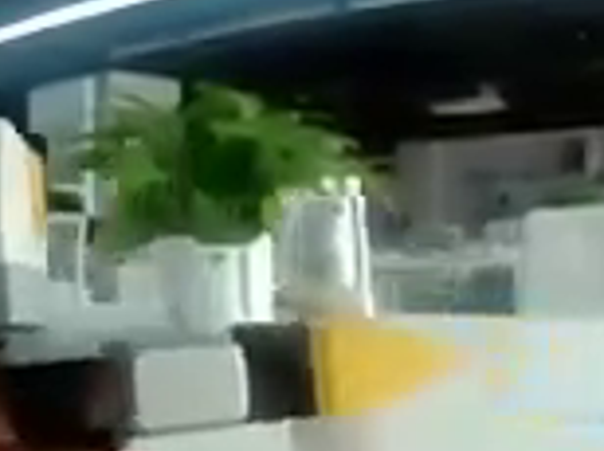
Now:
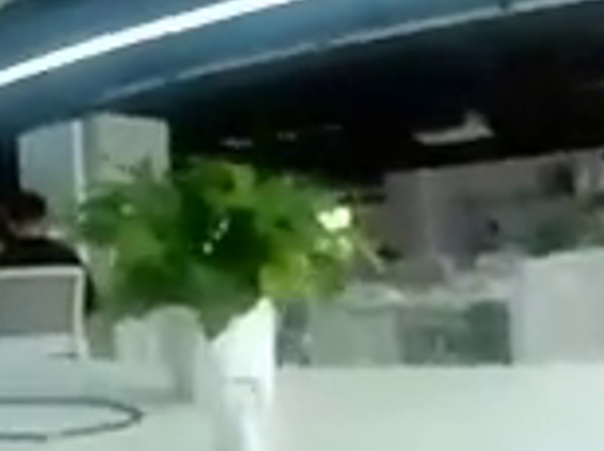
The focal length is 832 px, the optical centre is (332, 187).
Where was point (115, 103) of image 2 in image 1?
[128, 61]
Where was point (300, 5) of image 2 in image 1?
out of view
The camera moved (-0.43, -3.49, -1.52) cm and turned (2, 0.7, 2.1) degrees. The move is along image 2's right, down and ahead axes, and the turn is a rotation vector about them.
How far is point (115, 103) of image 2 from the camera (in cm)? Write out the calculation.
In image 1: (128, 61)
Lens distortion: too large to triangulate
Depth ≈ 512.0 cm
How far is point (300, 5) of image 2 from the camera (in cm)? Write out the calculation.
In image 1: out of view, so can't triangulate
Depth ≈ 443.3 cm
